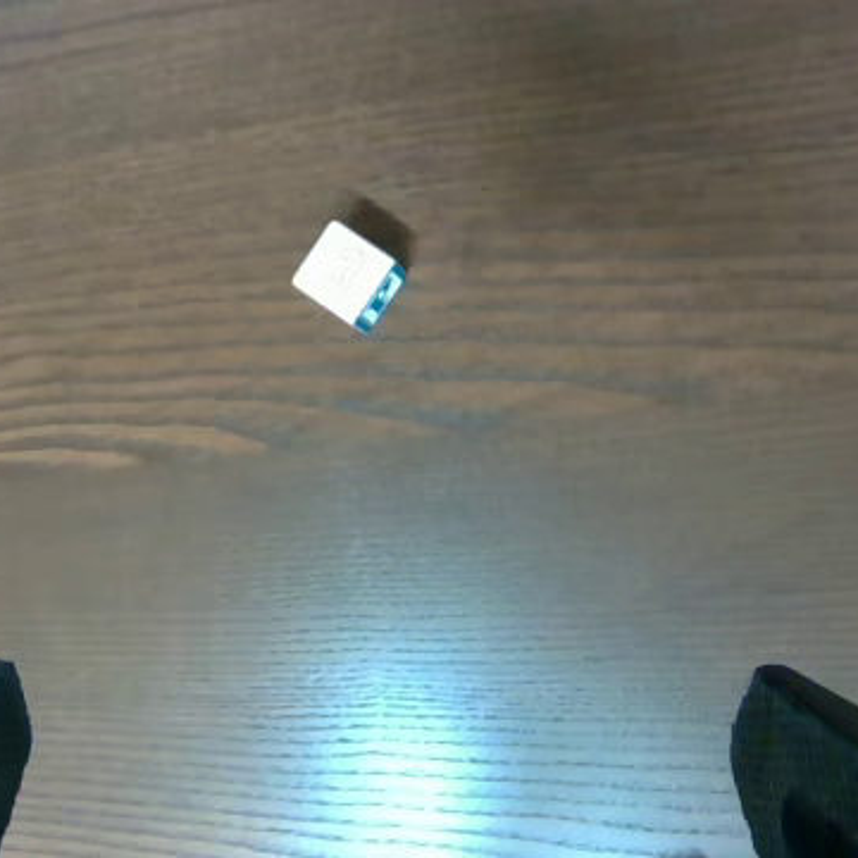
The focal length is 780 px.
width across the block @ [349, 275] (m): 0.036
